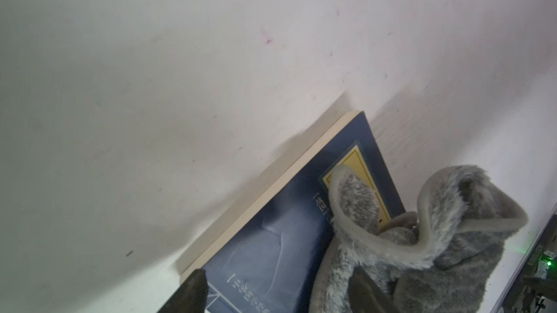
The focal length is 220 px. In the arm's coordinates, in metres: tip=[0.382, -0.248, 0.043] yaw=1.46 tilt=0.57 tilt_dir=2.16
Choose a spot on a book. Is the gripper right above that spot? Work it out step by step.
Book: pixel (260, 263)
Going straight down, the gripper lands at: (257, 248)
Error right in the picture ≈ 0.002 m
Error up in the picture ≈ -0.009 m
Picture right, in the arm's axes = (cos(yaw), sin(yaw)) = (cos(1.46), sin(1.46)) = (0.111, 0.994)
Picture up, in the arm's axes = (-sin(yaw), cos(yaw)) = (-0.994, 0.111)
Move = error right * picture right + error up * picture up = 0.002 * (0.111, 0.994) + (-0.009) * (-0.994, 0.111) = (0.009, 0.001) m
New position = tip + move = (0.382, -0.248) + (0.009, 0.001) = (0.391, -0.247) m
Distance to move = sqrt(0.009^2 + 0.001^2) = 0.009 m
Lined up (within 0.02 m)? 0.009 < 0.02, so yes
